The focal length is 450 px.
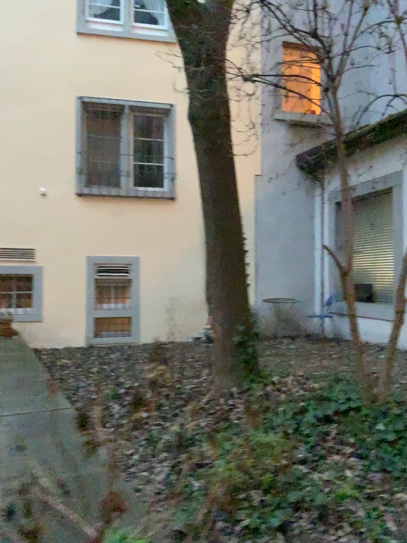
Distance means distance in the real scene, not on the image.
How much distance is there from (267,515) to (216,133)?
268cm

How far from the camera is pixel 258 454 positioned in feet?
8.38

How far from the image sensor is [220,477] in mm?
2234

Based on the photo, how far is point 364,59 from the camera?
2650mm

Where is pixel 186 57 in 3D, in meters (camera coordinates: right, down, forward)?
(-0.11, -1.40, 3.04)

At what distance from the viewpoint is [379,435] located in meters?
2.72

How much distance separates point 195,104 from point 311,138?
1.08 m

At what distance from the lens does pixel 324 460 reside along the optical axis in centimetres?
256

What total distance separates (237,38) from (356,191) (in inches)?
59.5

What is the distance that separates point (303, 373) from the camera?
11.8ft

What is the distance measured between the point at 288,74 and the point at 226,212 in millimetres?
1387

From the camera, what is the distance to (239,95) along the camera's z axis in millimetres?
3527

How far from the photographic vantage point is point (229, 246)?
373cm

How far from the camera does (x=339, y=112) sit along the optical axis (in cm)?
352

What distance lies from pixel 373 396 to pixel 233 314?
1.20m

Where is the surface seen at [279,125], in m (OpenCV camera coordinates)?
(0.63, -1.14, 3.65)

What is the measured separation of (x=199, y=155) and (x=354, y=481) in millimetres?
2589

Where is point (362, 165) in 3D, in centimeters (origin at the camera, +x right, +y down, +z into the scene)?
(129, -81, 364)
